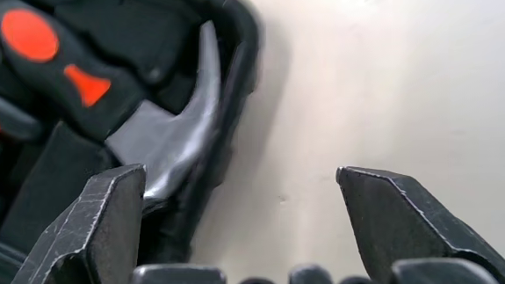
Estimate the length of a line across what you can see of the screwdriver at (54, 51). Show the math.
Actual span ~ 2.9 cm
Opposite edges: (28, 84), (70, 32)
Span in pixels = sqrt((70 - 28)**2 + (84 - 32)**2) = 67 px
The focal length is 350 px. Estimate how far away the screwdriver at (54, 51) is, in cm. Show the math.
Depth = focal length * actual span / span in pixels = 350 * 2.9 / 67 = 15.1 cm
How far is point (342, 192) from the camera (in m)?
0.10
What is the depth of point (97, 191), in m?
0.07
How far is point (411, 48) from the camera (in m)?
0.15
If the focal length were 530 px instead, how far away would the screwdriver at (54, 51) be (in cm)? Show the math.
Depth = focal length * actual span / span in pixels = 530 * 2.9 / 67 = 22.9 cm
